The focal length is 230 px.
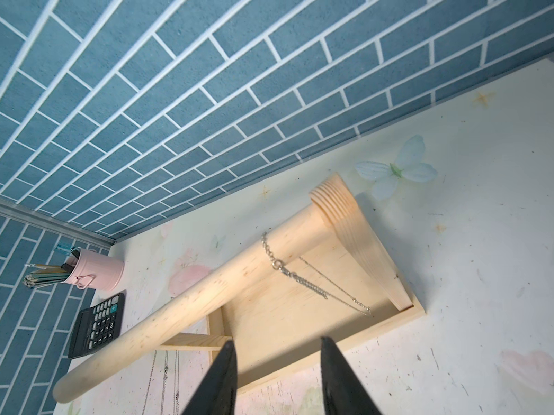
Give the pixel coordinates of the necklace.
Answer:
(300, 280)

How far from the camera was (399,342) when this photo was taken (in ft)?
0.908

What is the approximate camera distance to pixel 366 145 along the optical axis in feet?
1.386

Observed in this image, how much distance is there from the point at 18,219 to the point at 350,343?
922mm

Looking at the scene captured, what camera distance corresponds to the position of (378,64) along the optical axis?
0.356 metres

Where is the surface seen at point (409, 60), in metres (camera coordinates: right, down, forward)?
(0.193, -0.201, 0.352)

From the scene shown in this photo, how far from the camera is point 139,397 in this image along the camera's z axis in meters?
0.446

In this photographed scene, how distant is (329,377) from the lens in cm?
7.6

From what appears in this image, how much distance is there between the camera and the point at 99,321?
1.949 ft

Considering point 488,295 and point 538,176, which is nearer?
point 488,295

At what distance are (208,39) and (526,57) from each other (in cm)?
45.5

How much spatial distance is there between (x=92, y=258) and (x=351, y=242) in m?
0.748

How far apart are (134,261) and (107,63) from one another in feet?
1.654

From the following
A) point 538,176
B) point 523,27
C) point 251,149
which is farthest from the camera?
point 251,149

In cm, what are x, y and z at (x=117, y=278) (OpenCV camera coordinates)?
(-46.6, 19.3, 66.4)

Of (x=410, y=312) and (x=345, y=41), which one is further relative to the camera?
(x=345, y=41)

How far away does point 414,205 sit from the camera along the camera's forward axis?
0.337 metres

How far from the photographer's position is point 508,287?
0.822ft
